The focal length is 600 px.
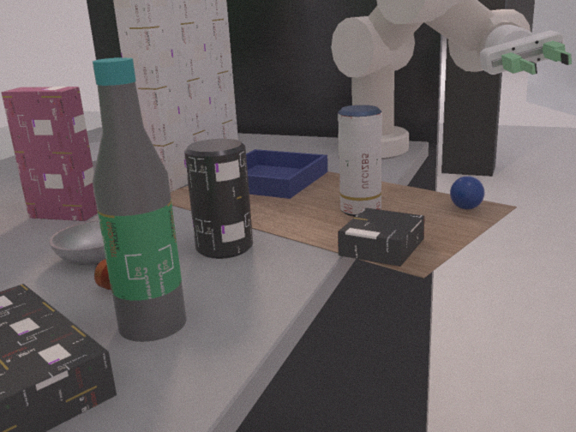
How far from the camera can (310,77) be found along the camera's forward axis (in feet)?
3.886

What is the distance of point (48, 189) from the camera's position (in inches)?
31.28

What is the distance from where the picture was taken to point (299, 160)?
0.958 m

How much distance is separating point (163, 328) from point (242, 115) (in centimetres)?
82.2

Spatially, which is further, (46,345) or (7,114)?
(7,114)

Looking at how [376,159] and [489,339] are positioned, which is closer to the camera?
[376,159]

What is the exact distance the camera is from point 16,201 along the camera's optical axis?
0.896 metres

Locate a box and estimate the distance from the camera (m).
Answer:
[16,362], 0.422 m

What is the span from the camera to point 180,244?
2.316 ft

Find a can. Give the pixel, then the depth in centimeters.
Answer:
(360,159), 72.4 centimeters

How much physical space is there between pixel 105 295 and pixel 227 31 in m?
0.540

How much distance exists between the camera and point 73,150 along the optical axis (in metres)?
0.765

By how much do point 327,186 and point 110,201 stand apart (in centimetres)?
45.7

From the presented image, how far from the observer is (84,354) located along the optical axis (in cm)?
42.6

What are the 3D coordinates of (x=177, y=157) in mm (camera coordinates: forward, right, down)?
(895, -164, -88)

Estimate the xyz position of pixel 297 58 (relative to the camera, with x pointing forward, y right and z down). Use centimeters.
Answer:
(118.2, 1.8, -31.2)

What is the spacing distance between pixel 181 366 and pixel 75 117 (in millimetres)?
425

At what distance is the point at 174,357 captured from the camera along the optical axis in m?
0.486

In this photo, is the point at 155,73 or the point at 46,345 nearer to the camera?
the point at 46,345
